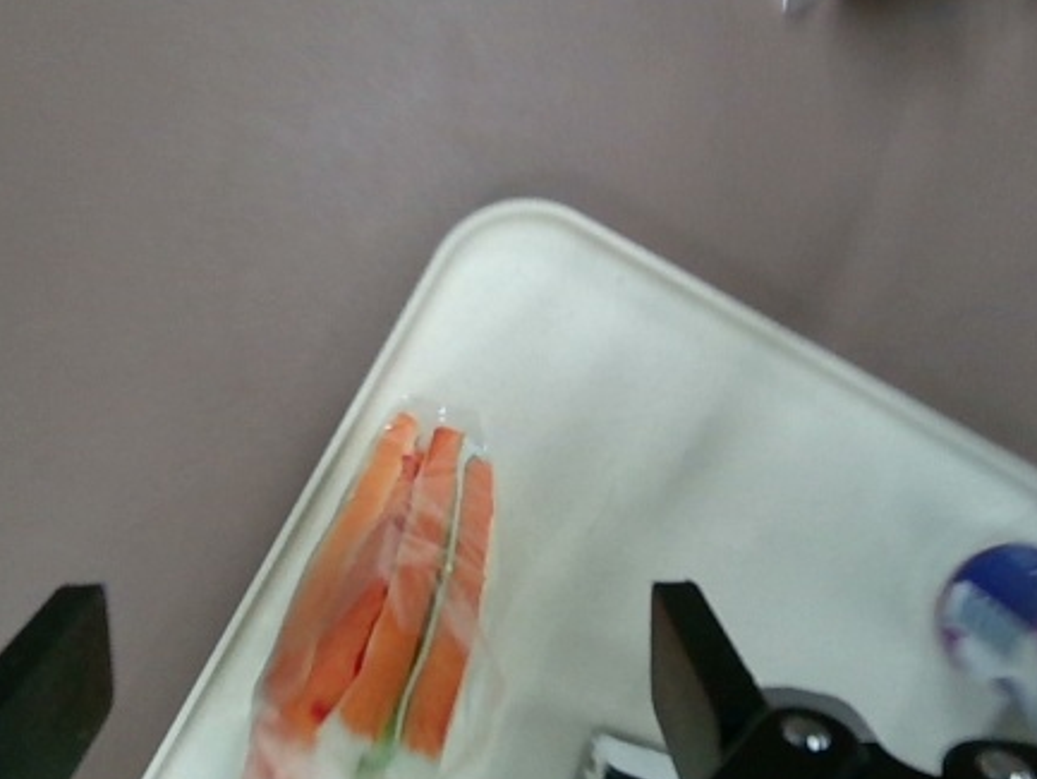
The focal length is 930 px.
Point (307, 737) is 9.8 centimetres above the table.
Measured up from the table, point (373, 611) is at 8.6 centimetres.
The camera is 31.5 centimetres above the table.
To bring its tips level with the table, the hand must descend 16.2 centimetres.
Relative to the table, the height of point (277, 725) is 9.3 centimetres.
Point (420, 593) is 8.0 centimetres above the table.
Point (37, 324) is 0.0 centimetres above the table.
